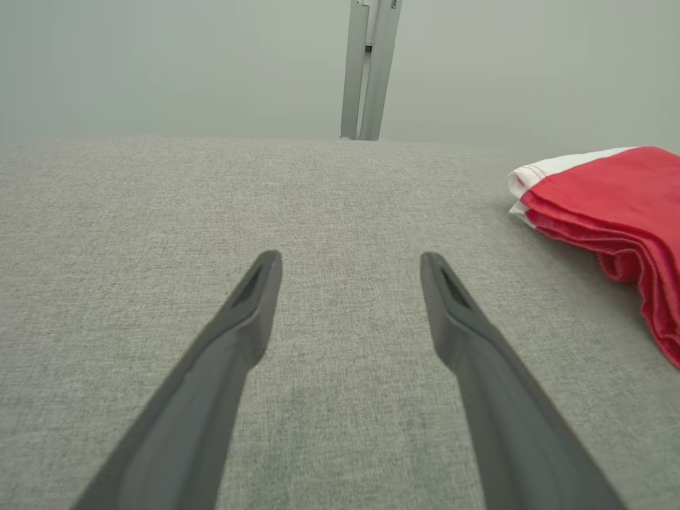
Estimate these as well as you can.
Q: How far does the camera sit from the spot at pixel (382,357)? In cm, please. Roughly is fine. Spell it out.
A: Sixteen centimetres.
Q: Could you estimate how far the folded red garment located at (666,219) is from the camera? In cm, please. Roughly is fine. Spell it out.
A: Nineteen centimetres.
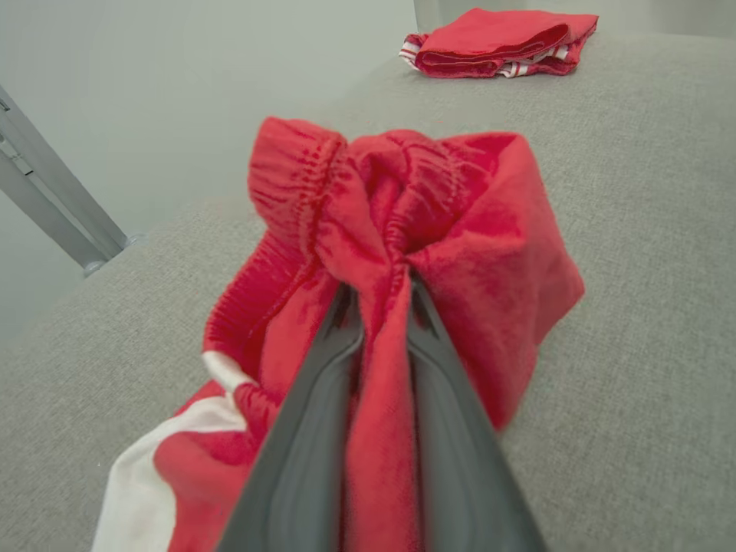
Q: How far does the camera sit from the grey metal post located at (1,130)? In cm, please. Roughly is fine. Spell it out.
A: Forty-five centimetres.
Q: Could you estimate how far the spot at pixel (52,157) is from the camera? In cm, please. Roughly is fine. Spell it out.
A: Fifty centimetres.
